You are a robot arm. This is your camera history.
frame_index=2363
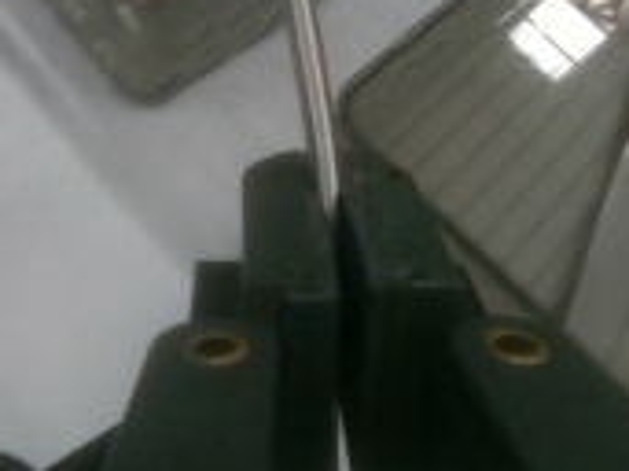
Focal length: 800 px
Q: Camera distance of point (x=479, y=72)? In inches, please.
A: 11.3 inches
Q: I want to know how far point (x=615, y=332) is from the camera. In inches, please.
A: 10.4 inches
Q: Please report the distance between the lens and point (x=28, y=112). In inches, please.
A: 9.0 inches
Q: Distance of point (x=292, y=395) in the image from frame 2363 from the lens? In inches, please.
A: 3.1 inches
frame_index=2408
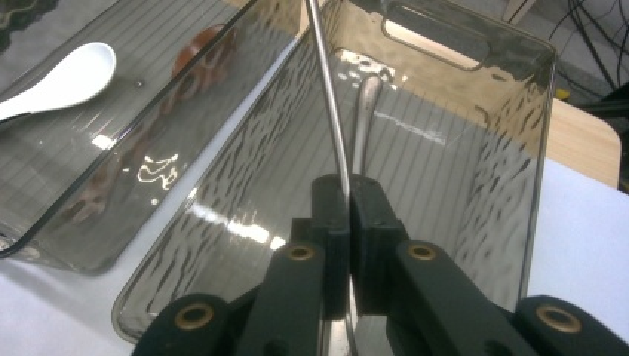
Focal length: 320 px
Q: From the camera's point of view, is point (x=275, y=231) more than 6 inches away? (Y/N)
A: Y
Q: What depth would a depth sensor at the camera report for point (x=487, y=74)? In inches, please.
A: 9.9 inches
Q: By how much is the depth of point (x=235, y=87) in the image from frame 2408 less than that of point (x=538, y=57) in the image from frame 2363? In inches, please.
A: 2.6 inches
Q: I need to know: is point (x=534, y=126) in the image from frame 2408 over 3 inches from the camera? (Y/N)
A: Y
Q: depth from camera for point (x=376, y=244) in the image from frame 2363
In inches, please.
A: 3.3 inches
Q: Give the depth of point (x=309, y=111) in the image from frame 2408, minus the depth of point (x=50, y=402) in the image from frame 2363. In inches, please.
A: 2.2 inches
